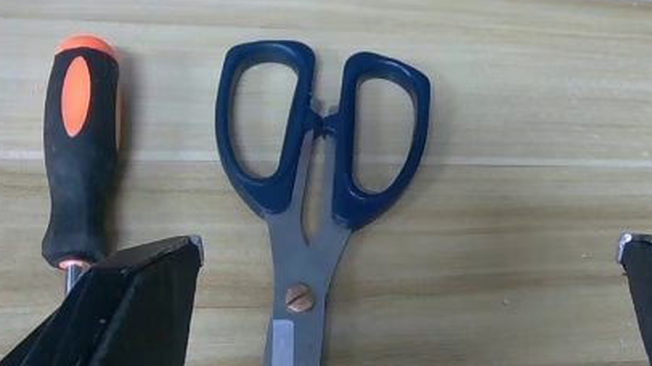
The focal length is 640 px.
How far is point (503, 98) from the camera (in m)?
0.260
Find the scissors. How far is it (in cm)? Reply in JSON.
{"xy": [304, 264], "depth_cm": 21.0}
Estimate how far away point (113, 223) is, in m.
0.216
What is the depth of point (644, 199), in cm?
24.6
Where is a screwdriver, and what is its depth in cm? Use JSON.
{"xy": [82, 95], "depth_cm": 21.0}
